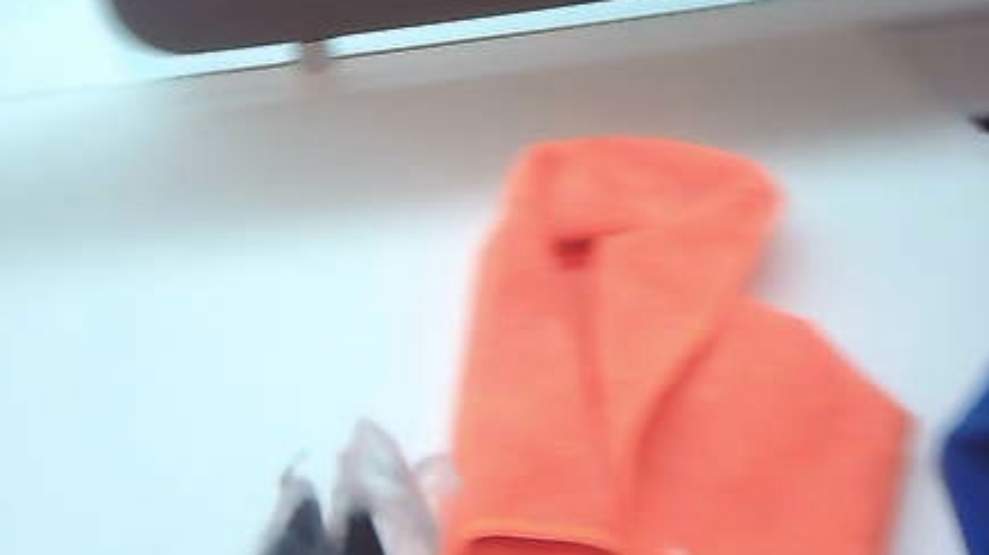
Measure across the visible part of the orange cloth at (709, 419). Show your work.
True size ≈ 15.7 cm
Edge pixels: (455, 399), (908, 436)
Size in the image = √((908 − 455)² + (436 − 399)²) = 455 px
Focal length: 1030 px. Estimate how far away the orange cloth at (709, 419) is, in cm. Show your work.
Depth = focal length × true size ÷ size in the image = 1030 × 15.7 ÷ 455 = 35.5 cm
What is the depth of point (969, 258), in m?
0.45
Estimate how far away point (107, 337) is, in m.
0.43
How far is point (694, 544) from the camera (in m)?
0.34
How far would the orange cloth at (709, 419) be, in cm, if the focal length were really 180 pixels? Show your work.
Depth = focal length × true size ÷ size in the image = 180 × 15.7 ÷ 455 = 6.2 cm
